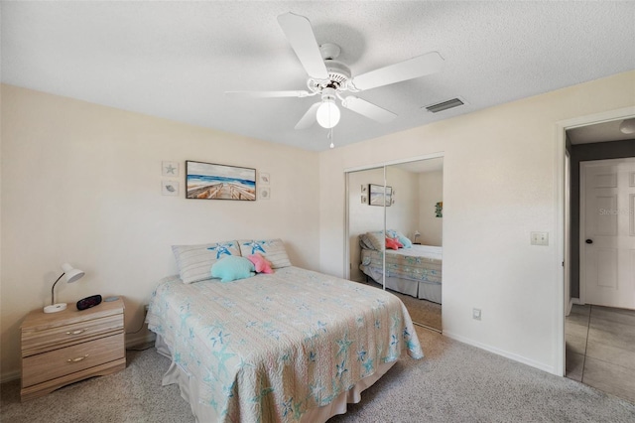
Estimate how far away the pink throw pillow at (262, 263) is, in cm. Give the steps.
Edge pixels: (254, 253), (267, 273)
Actual span: about 27.4 cm
Span in the image = sqrt((267 - 254)^2 + (273 - 253)^2) = 24 px
Focal length: about 250 px
Depth = focal length * actual span / span in the image = 250 * 27.4 / 24 = 285.4 cm
